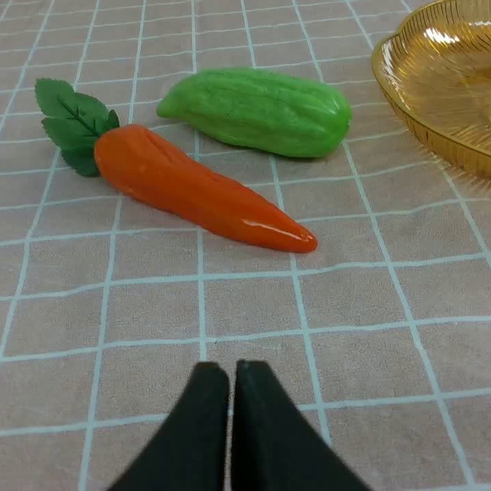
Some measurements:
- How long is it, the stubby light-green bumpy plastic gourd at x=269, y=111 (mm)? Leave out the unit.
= 120
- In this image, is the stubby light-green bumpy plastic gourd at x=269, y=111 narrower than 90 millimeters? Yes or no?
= yes
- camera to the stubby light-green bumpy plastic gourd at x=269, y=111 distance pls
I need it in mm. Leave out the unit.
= 358
